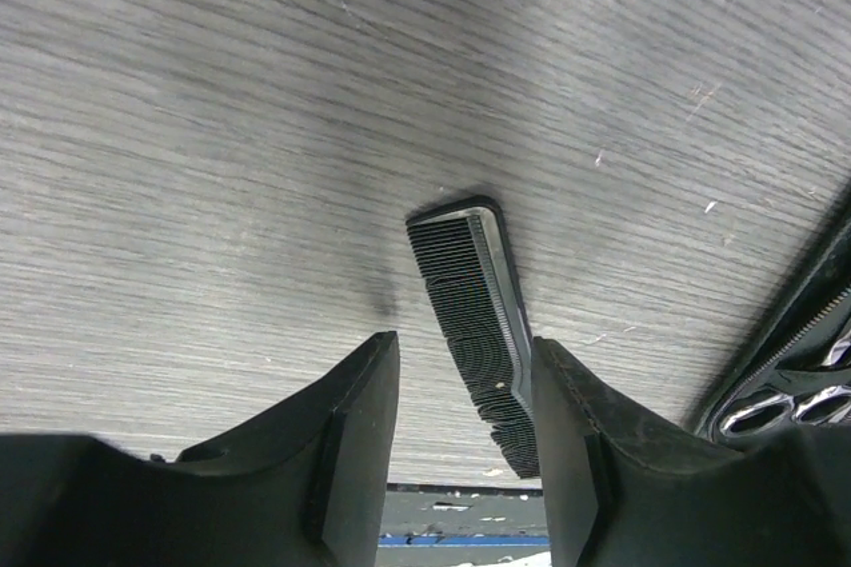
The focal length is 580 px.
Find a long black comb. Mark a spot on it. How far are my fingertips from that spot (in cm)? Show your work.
Where the fingertips would meet: pixel (460, 349), depth ≈ 14.9 cm
Long black comb: pixel (458, 235), depth ≈ 12.8 cm
Forward = object depth - fingertip depth = 12.8 - 14.9 = -2.1 cm
Right of the fingertips ≈ 0.0 cm
Down from the fingertips ≈ -2.8 cm
Straight-line distance = sqrt(forward^2 + right^2 + down^2) = sqrt((-2.1)^2 + 0.0^2 + (-2.8)^2) = 3.5 cm
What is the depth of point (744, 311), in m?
0.174
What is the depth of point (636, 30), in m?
0.098
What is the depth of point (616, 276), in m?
0.151
